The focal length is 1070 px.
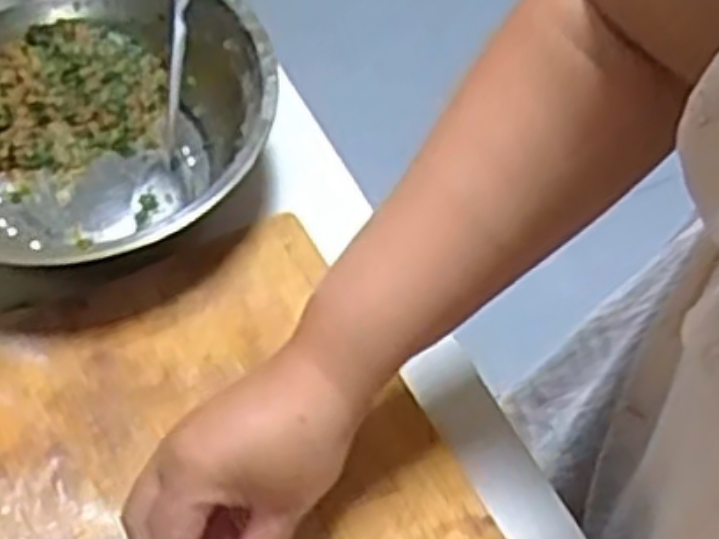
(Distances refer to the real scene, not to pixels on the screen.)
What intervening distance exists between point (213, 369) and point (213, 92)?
19.4 cm

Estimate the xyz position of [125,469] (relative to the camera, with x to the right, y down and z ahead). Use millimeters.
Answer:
(-118, 101, 536)

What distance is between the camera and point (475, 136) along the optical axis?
44.9cm

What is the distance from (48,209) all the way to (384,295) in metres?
0.28

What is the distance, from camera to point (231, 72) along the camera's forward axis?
66.4 cm

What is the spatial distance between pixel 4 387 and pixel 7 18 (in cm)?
24.0

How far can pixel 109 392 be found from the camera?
1.833ft

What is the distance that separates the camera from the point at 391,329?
0.46 m

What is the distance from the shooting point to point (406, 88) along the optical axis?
81.86 inches

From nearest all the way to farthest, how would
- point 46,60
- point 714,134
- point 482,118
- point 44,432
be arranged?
point 714,134
point 482,118
point 44,432
point 46,60

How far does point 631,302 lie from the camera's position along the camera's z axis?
69.5 cm

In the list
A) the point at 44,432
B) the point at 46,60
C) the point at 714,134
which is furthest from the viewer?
the point at 46,60

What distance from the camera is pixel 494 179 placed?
1.470 feet

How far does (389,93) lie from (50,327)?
1.57 m

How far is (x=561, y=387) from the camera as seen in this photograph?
80.2 centimetres

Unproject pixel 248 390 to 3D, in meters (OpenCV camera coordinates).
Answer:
(-0.049, 0.053, 0.467)

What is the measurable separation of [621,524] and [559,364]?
22.5cm

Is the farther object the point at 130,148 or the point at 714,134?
the point at 130,148

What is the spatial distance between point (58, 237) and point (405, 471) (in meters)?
0.26

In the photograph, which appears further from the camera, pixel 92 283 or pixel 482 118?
pixel 92 283

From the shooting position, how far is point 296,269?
23.80 inches

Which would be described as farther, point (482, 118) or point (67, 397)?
point (67, 397)

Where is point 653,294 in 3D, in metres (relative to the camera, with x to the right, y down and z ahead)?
(0.185, 0.016, 0.672)
